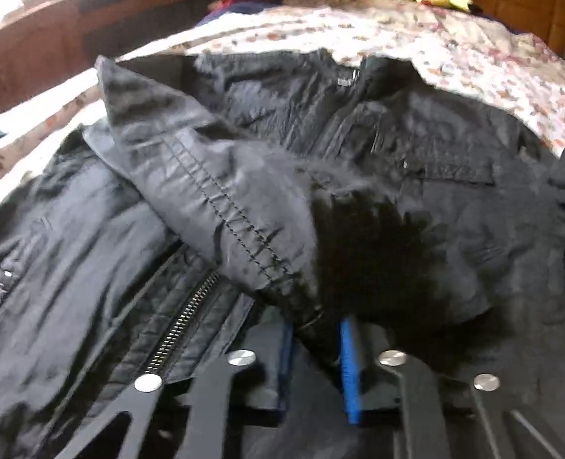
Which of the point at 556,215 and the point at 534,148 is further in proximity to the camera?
the point at 534,148

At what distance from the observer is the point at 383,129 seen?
274 mm

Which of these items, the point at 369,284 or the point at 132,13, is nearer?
the point at 369,284

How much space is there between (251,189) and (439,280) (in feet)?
0.315

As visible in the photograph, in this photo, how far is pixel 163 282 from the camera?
0.160 meters

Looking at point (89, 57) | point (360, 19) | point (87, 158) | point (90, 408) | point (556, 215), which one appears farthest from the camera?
point (89, 57)

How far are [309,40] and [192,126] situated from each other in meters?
0.542

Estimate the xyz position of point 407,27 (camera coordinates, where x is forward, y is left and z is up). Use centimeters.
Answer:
(82.2, -40.6, 69.5)

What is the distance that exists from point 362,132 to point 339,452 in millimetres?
252

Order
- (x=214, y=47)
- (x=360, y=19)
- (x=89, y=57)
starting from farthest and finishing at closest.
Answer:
(x=89, y=57) → (x=360, y=19) → (x=214, y=47)

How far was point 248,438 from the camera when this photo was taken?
10.1cm

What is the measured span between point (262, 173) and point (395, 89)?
29.9 cm

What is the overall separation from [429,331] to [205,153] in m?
0.135

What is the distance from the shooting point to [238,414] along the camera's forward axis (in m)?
0.065

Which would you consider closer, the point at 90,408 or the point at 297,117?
the point at 90,408

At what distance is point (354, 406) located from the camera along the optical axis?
0.215 feet

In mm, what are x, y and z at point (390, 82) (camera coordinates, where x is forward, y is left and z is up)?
(336, -131, 185)

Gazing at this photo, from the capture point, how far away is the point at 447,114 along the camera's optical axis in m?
0.295

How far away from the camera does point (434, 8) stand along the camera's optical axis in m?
0.960

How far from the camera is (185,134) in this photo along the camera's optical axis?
0.494ft

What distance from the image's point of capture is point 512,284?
147 mm

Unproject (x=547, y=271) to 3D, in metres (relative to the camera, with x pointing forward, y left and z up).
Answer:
(0.145, -0.173, -0.030)

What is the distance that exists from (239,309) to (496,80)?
653 mm
